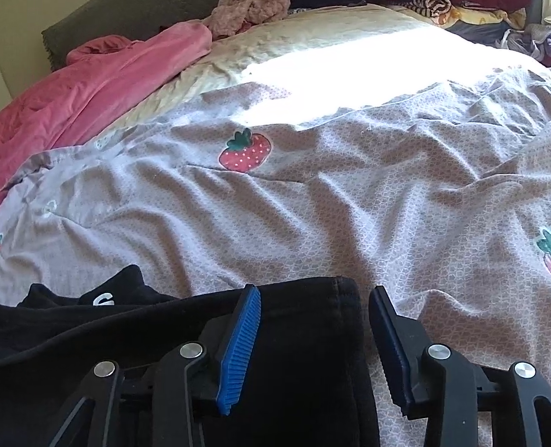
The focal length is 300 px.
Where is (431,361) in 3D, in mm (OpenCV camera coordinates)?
(40, 37, 66)

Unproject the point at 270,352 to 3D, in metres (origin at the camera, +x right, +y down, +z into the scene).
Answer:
(-0.004, 0.057, 0.124)

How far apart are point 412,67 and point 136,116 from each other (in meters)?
0.58

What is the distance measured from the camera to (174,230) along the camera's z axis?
0.24 metres

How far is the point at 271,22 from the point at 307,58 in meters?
0.87

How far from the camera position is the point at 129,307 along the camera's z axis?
0.578 feet

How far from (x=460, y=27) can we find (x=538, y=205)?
1361 mm

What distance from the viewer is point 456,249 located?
0.505 ft

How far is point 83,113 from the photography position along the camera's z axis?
63.3 cm

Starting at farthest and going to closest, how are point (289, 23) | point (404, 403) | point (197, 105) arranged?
point (289, 23) → point (197, 105) → point (404, 403)

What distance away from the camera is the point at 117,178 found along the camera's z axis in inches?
12.66

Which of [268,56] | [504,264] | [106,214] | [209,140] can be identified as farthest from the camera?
[268,56]

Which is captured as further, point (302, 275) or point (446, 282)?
point (302, 275)

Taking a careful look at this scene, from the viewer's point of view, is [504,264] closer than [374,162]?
Yes

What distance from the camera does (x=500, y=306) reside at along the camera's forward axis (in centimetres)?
11.3

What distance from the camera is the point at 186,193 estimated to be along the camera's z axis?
275 mm

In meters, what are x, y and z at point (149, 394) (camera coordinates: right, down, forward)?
(-0.035, 0.045, 0.066)

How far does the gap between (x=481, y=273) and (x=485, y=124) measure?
0.549ft

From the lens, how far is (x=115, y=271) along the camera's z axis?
233 millimetres

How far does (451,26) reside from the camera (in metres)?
0.97

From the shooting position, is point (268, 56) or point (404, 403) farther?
point (268, 56)
